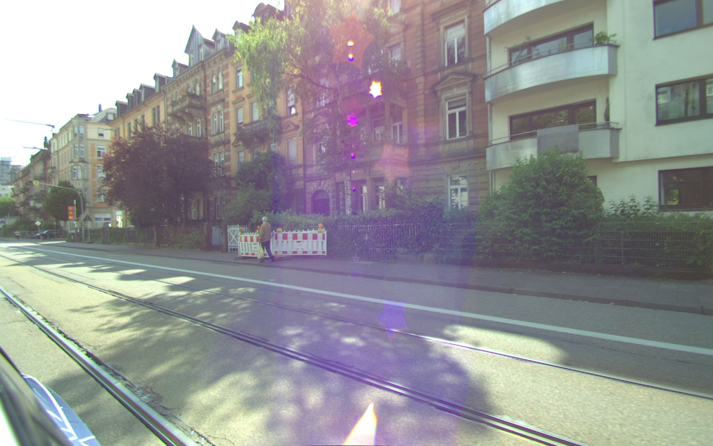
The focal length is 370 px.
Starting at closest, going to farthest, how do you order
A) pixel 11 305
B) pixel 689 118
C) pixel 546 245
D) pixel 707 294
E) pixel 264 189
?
pixel 707 294 < pixel 11 305 < pixel 546 245 < pixel 689 118 < pixel 264 189

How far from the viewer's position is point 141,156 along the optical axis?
27356mm

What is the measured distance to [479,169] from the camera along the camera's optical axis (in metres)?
17.1

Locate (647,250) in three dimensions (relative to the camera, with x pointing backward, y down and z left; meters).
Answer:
(-8.65, 0.64, -6.93)

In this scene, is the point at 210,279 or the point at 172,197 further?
the point at 172,197

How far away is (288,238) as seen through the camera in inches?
586

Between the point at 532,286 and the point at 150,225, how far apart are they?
95.0ft

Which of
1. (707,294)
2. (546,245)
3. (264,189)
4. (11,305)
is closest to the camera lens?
(707,294)

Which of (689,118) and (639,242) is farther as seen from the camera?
(689,118)

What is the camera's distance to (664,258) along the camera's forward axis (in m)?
8.53

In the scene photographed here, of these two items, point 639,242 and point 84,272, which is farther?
point 84,272

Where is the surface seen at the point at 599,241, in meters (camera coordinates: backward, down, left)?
(-9.14, 0.46, -6.13)

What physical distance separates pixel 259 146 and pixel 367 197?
513 inches

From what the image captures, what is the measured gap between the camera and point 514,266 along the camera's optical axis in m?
10.4

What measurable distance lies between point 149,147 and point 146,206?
158 inches

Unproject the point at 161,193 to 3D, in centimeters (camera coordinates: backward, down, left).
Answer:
(-2663, -200, 1364)

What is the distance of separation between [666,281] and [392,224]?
7.55 metres

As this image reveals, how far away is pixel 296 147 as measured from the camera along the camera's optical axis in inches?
1009

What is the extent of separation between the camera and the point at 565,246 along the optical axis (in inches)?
383

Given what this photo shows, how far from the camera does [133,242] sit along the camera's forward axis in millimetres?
31211

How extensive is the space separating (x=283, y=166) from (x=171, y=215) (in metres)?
8.97

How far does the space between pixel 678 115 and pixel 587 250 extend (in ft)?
24.0

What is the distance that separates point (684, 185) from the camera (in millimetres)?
18362
